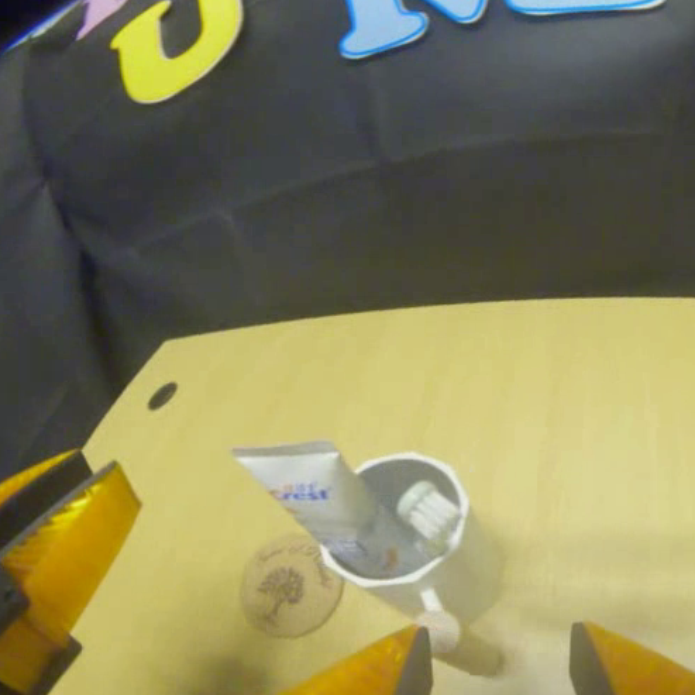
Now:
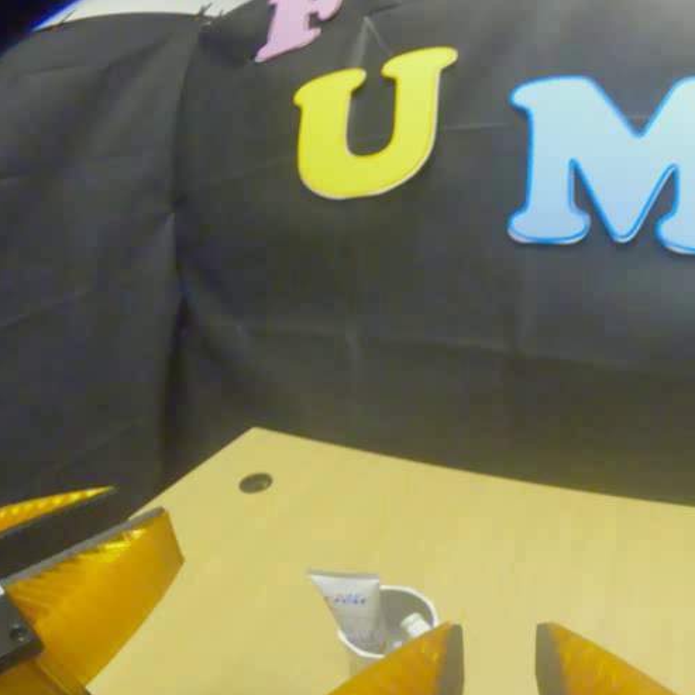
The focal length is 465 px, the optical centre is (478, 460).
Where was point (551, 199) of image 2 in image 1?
[379, 12]
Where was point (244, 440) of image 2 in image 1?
[156, 357]
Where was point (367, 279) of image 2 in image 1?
[222, 153]
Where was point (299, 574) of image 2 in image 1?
[220, 464]
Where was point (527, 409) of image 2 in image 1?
[428, 222]
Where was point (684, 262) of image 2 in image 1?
[552, 23]
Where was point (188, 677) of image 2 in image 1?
[136, 611]
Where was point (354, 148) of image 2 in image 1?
[171, 53]
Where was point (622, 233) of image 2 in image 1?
[467, 15]
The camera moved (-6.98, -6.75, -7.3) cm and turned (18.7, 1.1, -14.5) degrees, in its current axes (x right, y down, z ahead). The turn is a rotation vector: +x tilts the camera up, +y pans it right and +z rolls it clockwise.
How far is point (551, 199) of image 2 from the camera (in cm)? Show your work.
Match in image 1: (379, 12)
Lens distortion: too large to triangulate
Depth ≈ 43.7 cm
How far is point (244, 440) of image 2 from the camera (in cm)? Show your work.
Match in image 1: (156, 357)
Lens distortion: too large to triangulate
Depth ≈ 66.7 cm
